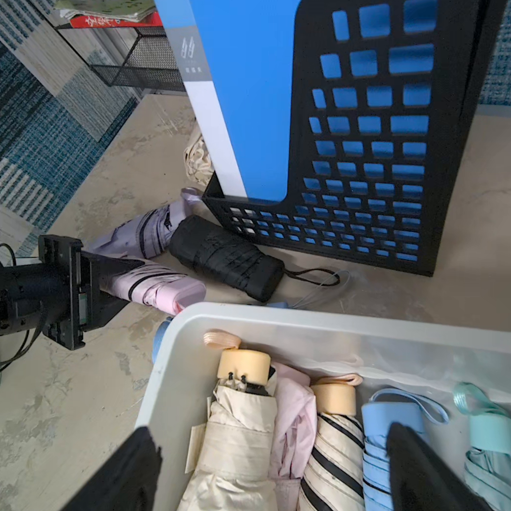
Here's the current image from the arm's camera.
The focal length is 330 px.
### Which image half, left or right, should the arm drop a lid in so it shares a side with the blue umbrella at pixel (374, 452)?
right

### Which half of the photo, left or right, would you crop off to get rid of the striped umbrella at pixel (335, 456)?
right

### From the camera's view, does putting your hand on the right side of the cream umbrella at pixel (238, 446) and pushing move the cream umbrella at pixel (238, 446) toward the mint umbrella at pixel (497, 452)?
no

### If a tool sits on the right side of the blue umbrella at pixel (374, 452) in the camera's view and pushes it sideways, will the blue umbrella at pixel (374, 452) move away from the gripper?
no

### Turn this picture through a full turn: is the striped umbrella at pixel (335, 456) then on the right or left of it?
right

